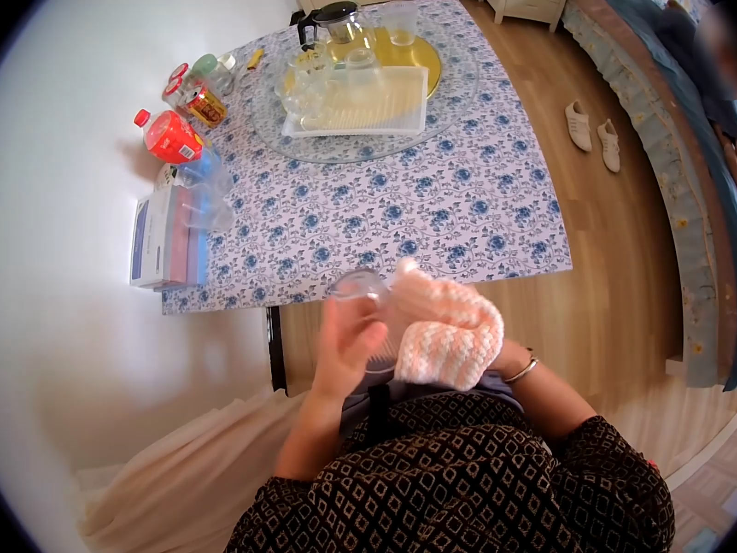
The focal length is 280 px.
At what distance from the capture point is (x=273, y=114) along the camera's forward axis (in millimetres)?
510

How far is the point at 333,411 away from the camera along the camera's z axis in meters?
0.286

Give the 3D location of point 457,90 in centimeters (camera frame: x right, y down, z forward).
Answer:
(16.9, -35.8, 43.9)

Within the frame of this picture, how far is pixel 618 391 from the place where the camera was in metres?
0.818

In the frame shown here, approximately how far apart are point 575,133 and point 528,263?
116.0 centimetres

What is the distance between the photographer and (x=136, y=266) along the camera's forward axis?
0.425 metres

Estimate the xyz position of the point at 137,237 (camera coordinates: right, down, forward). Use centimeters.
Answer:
(-47.5, -8.1, 43.3)

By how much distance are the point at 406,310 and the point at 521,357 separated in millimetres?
141

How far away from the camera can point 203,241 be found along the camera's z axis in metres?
0.499

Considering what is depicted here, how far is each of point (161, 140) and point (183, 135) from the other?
46 mm

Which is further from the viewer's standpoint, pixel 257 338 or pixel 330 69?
pixel 257 338

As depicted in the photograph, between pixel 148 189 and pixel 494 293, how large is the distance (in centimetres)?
112.4

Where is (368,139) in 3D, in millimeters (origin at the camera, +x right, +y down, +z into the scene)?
(-2, -241, 456)

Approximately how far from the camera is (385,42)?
1.466 ft

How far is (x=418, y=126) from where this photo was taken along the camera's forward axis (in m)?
0.396

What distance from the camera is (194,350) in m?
0.626

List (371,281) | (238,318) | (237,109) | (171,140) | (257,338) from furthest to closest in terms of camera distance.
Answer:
(257,338) → (238,318) → (237,109) → (171,140) → (371,281)

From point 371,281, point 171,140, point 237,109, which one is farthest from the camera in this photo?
point 237,109

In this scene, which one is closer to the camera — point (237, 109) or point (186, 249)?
point (186, 249)

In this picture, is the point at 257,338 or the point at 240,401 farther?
the point at 257,338

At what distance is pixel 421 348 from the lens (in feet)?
0.819

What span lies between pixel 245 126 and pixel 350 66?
0.286 meters

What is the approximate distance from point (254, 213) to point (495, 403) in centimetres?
50.9
